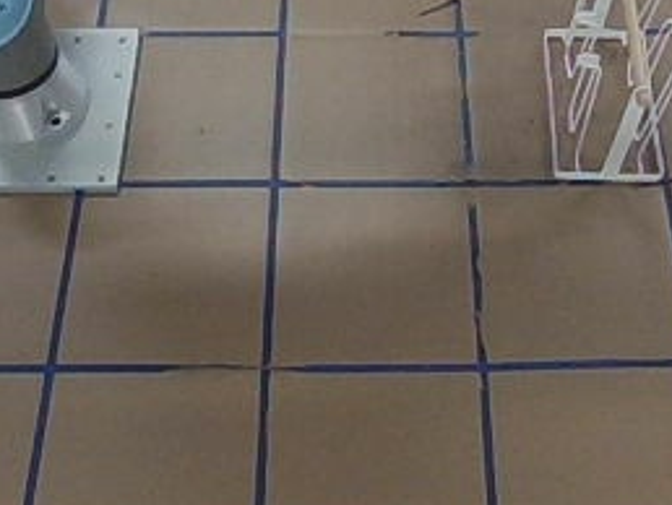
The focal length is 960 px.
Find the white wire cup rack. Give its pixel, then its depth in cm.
(613, 81), 123.7 cm
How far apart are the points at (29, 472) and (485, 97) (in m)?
0.703
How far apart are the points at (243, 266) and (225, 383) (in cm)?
14.4
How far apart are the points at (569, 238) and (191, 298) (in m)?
0.449
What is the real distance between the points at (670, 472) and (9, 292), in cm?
76.0
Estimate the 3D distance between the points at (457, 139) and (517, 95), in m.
0.108
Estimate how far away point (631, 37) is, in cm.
105.5
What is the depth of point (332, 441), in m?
1.022
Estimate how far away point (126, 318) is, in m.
1.091
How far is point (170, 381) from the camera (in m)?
1.056
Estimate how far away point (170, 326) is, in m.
1.089
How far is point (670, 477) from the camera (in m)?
0.998
